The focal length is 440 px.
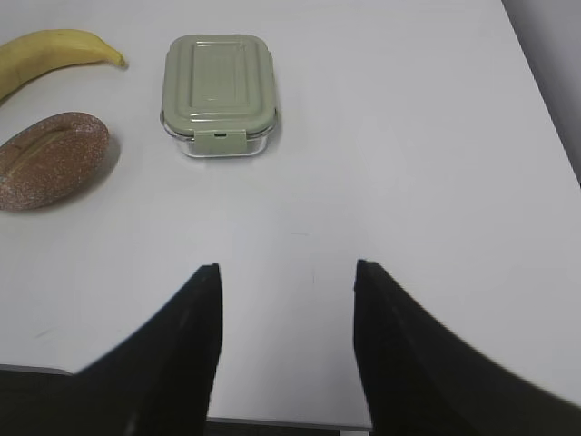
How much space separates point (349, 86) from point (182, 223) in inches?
9.89

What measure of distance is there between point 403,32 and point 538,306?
376 mm

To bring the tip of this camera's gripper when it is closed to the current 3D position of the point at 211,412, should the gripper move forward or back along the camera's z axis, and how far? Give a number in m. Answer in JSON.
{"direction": "forward", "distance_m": 0.186}

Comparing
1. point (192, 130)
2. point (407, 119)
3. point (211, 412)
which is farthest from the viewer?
point (407, 119)

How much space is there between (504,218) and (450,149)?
0.091m

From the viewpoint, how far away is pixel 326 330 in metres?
0.344

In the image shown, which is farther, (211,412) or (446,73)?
(446,73)

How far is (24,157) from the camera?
1.171ft

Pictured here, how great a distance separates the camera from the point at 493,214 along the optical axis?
1.369ft

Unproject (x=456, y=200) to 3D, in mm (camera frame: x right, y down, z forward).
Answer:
(156, -1, 425)

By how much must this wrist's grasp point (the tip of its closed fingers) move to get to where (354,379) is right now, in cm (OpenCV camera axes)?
(4.6, 10.3, 20.4)

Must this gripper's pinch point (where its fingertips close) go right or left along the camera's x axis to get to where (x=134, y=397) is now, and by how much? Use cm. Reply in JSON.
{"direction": "left", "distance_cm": 2.1}

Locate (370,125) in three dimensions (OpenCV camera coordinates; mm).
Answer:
(84, -81, 477)

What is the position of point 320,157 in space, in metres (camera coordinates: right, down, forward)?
(0.028, -0.044, 0.447)

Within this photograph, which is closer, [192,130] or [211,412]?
[211,412]

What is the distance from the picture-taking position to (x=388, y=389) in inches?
3.61

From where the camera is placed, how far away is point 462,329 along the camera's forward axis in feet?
1.152

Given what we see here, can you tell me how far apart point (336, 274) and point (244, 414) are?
0.127m

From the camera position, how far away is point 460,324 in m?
0.353

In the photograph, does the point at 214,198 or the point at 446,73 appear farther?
the point at 446,73

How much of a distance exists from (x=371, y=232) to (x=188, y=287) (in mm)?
310

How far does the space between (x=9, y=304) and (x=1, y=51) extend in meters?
0.274

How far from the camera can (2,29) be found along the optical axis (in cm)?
53.7

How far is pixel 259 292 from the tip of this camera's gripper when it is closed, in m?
0.244

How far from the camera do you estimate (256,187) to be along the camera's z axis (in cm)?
42.1

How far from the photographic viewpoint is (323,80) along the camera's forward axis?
1.693ft

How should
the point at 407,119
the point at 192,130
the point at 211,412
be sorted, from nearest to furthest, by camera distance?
the point at 211,412, the point at 192,130, the point at 407,119
